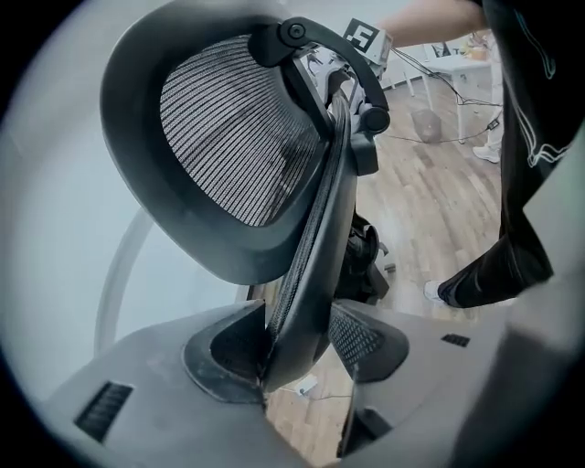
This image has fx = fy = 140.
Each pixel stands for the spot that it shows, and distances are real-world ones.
Going straight from the spot at (398, 186) to the spot at (399, 133) covers 94.2 centimetres.
The spot at (398, 186) is at a depth of 102.0 centimetres.
From the viewpoint of this photo, the spot at (186, 307) is 96.9 centimetres away.
Depth-wise, the spot at (399, 133) exceeds the spot at (175, 255) by 22.7 centimetres.
The camera sees the spot at (377, 217) at a depth of 103.8 centimetres.
In camera coordinates, the spot at (383, 194) has a depth of 108.9 centimetres.
Seen from the camera, the spot at (382, 162) lies at a depth of 123.9 centimetres.
Between the spot at (377, 217) and the spot at (175, 255), the distance is 178.7 centimetres.
